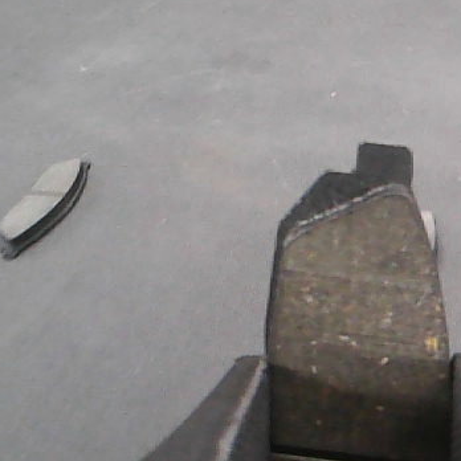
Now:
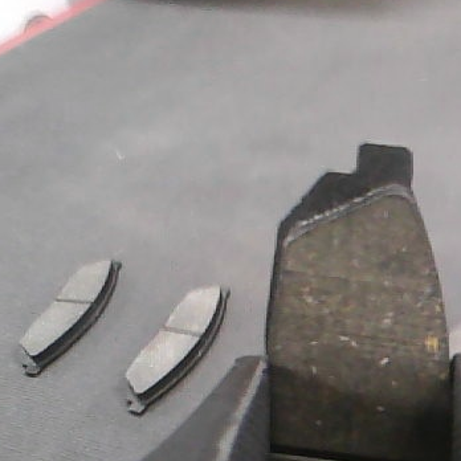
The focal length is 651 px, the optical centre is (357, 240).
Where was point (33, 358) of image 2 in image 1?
[10, 242]
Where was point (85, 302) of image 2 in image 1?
[58, 194]
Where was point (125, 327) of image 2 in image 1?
[97, 218]
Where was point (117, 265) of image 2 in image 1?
[86, 164]
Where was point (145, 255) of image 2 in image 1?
[112, 156]
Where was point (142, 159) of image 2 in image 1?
[105, 72]
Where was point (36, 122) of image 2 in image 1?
out of view
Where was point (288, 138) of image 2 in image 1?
[248, 55]
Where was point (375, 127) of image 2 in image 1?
[333, 47]
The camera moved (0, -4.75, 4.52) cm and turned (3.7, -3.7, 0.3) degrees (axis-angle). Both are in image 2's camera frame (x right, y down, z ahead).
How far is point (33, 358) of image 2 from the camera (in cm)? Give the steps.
In image 1: (10, 242)
Lens distortion: small
Without the rotation = (10, 242) rotated by (-3.7, 3.7, -0.3) degrees = (62, 285)
Parallax in y = 285 − 358 = -73 px
Pixels from centre = 285 − 240 = 45 px
Depth = (focal length × move down − pixels from centre × move ahead) / parallax = (651 × (-4.75) − 45 × 4.52) / (-73) = (-3092.25 − 203.4) / (-73) = -3295.65 / (-73) = 45.1 cm
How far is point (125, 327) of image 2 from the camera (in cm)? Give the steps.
In image 1: (97, 218)
Lens distortion: small
Without the rotation = (97, 218) rotated by (-3.7, 3.7, -0.3) degrees = (145, 261)
Parallax in y = 261 − 327 = -66 px
Pixels from centre = 261 − 240 = 21 px
Depth = (focal length × move down − pixels from centre × move ahead) / parallax = (651 × (-4.75) − 21 × 4.52) / (-66) = (-3092.25 − 94.92) / (-66) = -3187.17 / (-66) = 48.3 cm
